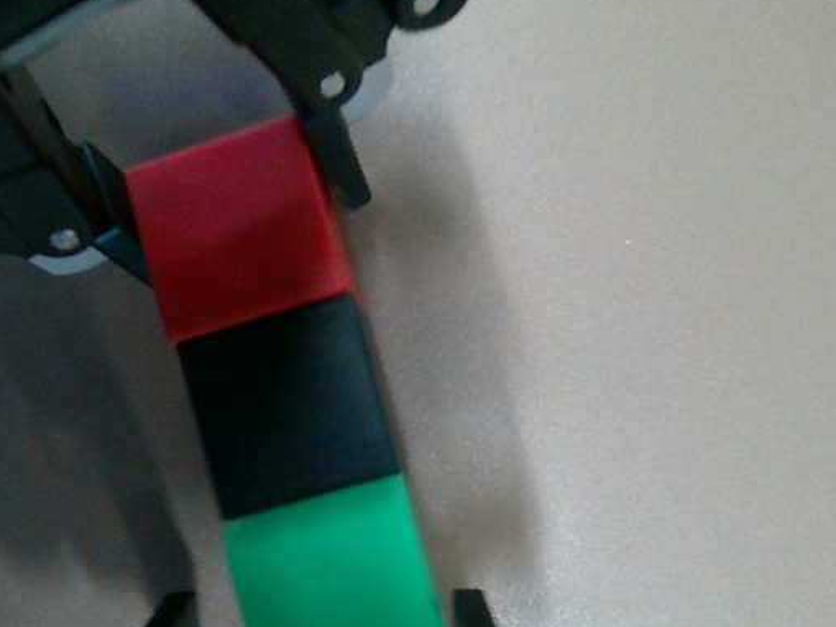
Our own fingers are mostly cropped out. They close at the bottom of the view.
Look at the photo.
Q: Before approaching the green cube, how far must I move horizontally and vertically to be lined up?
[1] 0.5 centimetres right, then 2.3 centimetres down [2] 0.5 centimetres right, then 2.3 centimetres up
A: [2] 0.5 centimetres right, then 2.3 centimetres up
